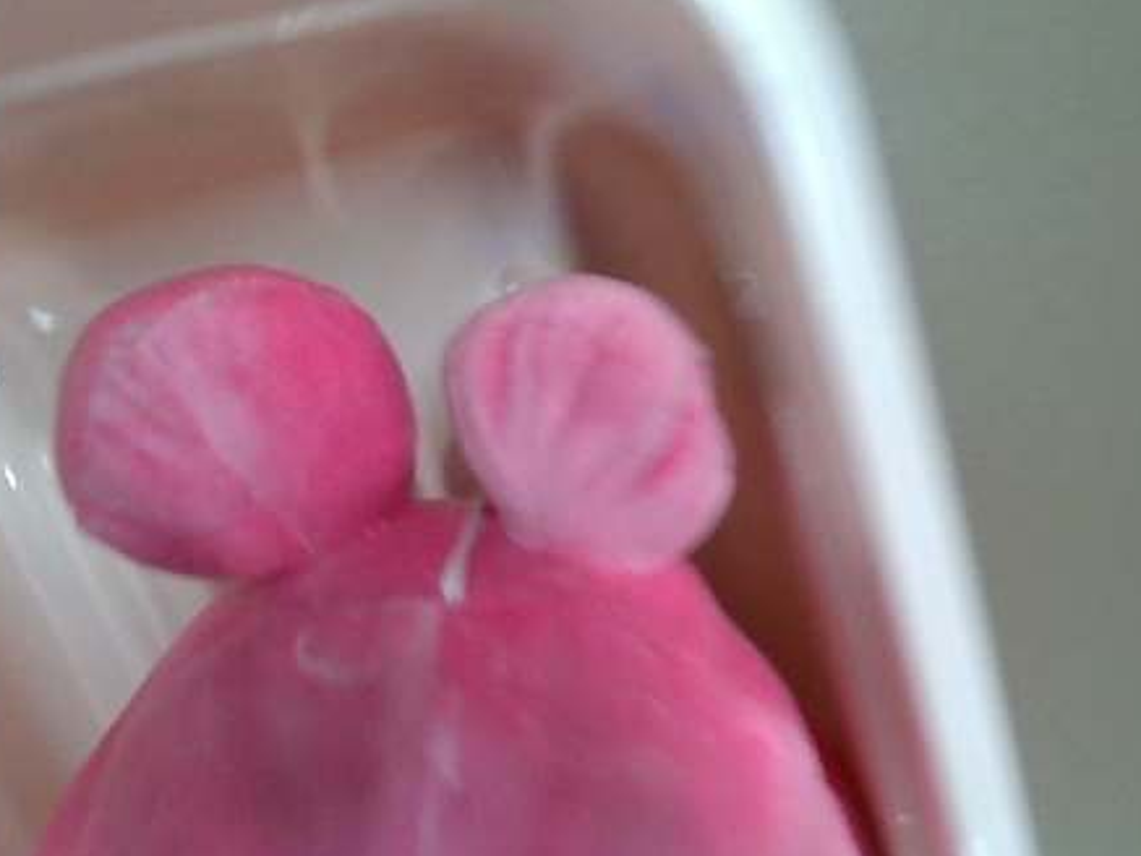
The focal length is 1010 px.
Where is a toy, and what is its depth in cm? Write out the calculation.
Pixel: (481, 729)
Edges: (111, 728), (813, 749)
Size in the image = sqrt((813 - 111)**2 + (749 - 728)**2) = 702 px
Actual size ~ 13.5 cm
Distance from the camera = focal length * actual size / size in the image = 1010 * 13.5 / 702 = 19.4 cm
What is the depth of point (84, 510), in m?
0.182
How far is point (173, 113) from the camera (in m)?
0.250
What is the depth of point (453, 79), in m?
0.257
